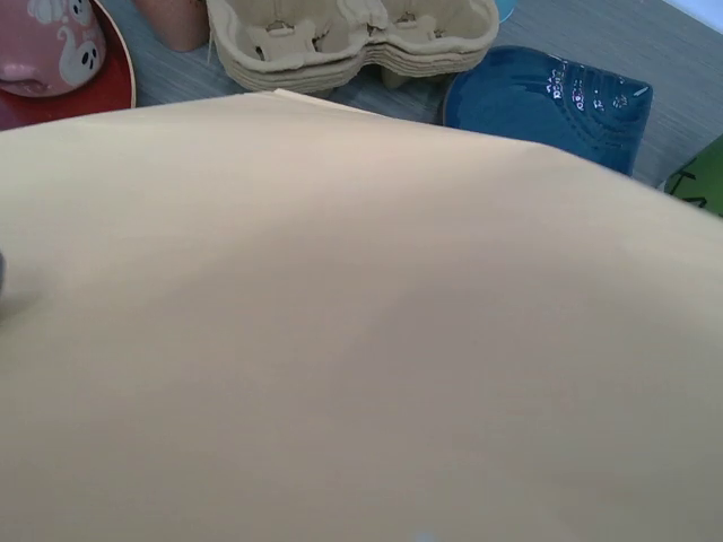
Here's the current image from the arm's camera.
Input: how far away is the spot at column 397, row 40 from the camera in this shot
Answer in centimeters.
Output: 31.3 cm.
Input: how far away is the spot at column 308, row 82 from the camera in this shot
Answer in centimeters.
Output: 30.3 cm.
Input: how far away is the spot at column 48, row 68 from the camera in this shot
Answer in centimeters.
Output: 28.8 cm.
